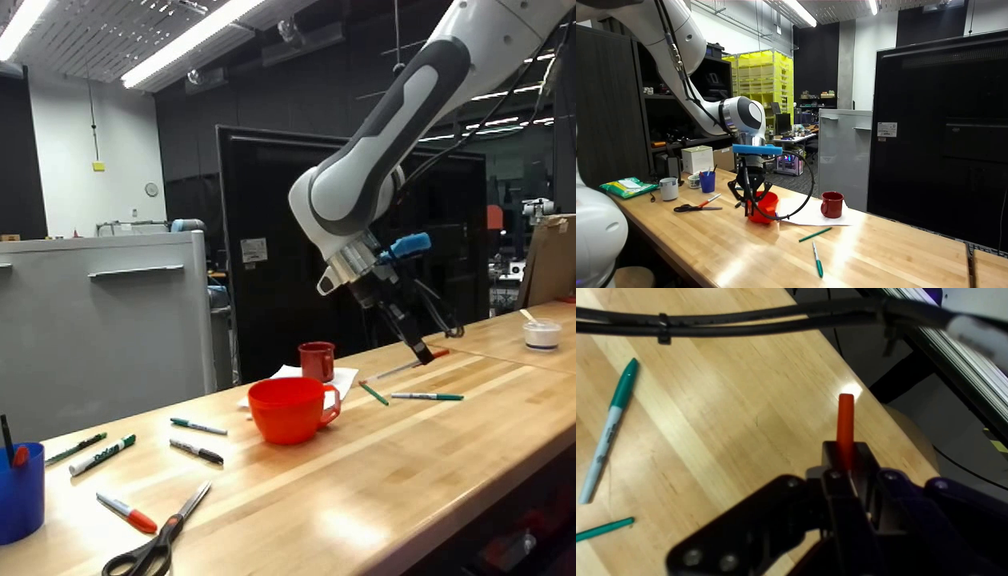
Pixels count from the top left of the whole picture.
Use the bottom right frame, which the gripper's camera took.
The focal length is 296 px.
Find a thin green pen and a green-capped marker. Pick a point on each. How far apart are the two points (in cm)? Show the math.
Thin green pen: at (584, 536), depth ~ 26.5 cm
Green-capped marker: at (608, 430), depth ~ 28.4 cm
Difference across the image ~ 9.5 cm
Depth difference = 28.4 - 26.5 = 1.9 cm
Total distance = sqrt(difference across the image**2 + depth difference**2) = sqrt(9.5**2 + 1.9**2) = 9.7 cm
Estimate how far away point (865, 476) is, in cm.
14.2
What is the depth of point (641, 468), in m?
0.289
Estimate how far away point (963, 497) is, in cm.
11.1
